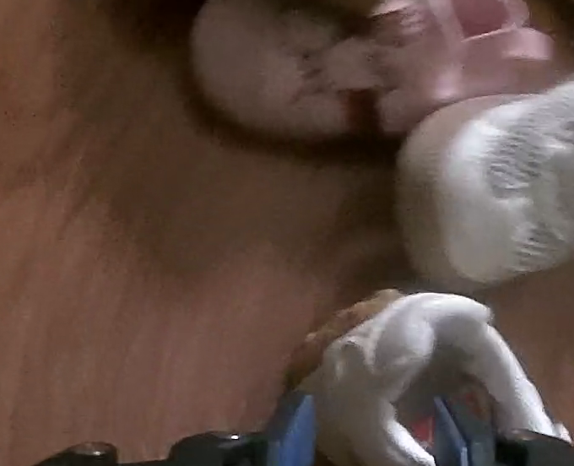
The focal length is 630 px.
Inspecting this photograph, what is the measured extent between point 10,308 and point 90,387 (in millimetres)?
39

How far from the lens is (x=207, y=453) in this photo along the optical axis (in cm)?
9.1

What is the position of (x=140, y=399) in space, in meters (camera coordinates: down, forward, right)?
(0.055, 0.203, -0.050)

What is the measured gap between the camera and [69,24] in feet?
0.792

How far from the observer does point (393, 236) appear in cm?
24.8

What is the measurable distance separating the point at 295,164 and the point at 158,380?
3.88 inches

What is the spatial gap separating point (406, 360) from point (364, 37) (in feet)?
0.429

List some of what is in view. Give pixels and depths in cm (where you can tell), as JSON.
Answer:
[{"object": "pink bootie", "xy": [359, 65], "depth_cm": 23.1}, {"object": "white mesh sneaker", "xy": [536, 175]}, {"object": "red insole", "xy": [418, 386]}]

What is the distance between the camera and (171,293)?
0.218 metres

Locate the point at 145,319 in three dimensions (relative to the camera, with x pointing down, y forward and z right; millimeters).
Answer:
(29, 212, -49)

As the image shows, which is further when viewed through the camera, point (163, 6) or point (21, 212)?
point (163, 6)

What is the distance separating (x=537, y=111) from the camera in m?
0.212

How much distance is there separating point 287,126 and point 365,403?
5.01 inches

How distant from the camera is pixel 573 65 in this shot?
12.48 inches

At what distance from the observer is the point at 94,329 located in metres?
0.206

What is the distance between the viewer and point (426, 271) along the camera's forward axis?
0.743 ft
